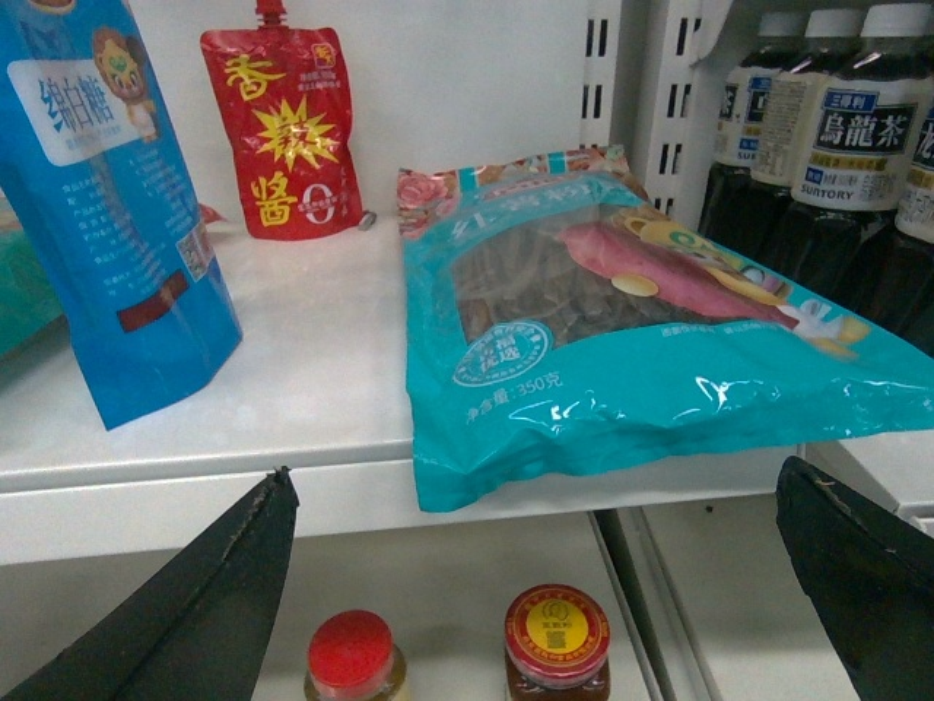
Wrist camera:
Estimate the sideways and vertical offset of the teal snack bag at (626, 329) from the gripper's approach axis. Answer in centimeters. 5.1 centimeters to the right; 3.7 centimeters down
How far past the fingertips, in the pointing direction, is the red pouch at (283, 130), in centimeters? 39.2 centimeters
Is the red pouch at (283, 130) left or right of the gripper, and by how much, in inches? 6.0 inches to the left
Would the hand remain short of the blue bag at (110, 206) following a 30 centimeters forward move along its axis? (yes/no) No
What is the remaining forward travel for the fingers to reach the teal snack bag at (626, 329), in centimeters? 13.4 centimeters
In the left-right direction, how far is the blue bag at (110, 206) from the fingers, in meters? 0.150 meters to the left
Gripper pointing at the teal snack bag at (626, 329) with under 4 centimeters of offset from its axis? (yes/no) No
